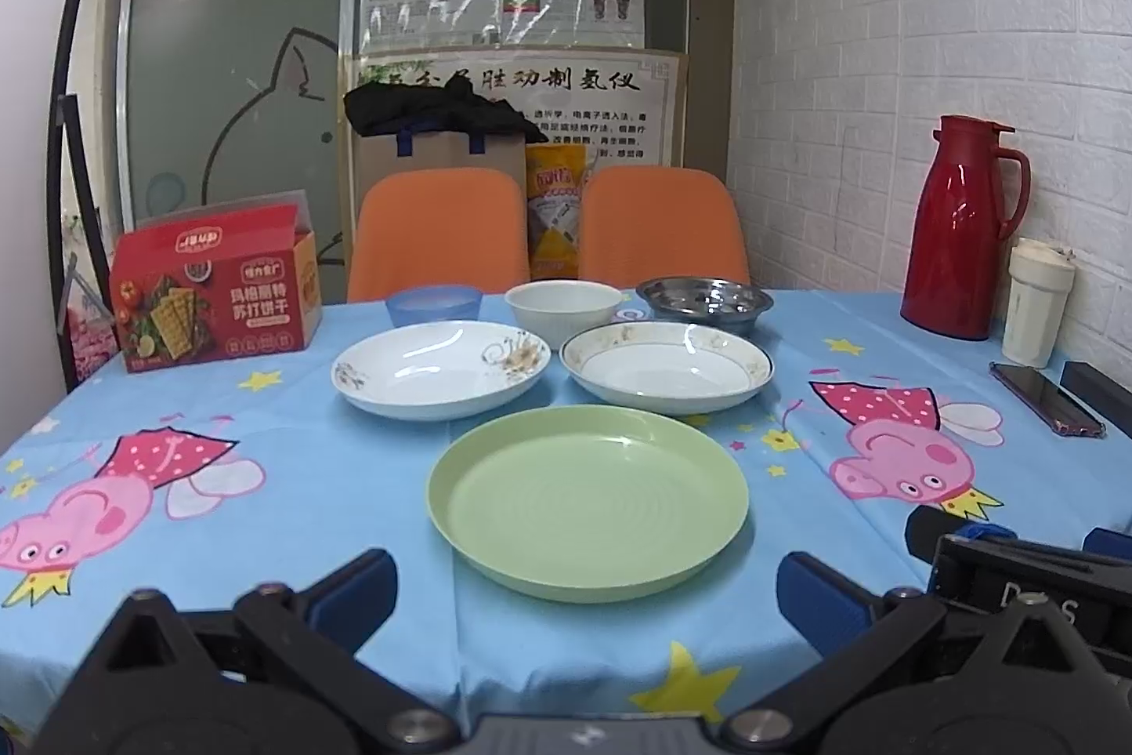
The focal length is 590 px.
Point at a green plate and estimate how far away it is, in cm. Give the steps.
Location: (587, 500)
Endpoints: (426, 504), (749, 504)
Apparent size = 749 - 426 = 323 px
Real size ≈ 17.7 cm
Distance = focal length × real size / apparent size = 590 × 17.7 / 323 = 32.3 cm
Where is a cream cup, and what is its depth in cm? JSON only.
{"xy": [1038, 304], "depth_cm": 53.7}
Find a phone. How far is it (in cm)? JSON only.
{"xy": [1046, 400], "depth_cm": 47.3}
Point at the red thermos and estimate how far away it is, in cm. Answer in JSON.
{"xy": [963, 230], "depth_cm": 60.9}
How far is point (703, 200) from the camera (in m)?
1.190
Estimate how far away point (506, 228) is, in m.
1.078
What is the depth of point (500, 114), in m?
1.265
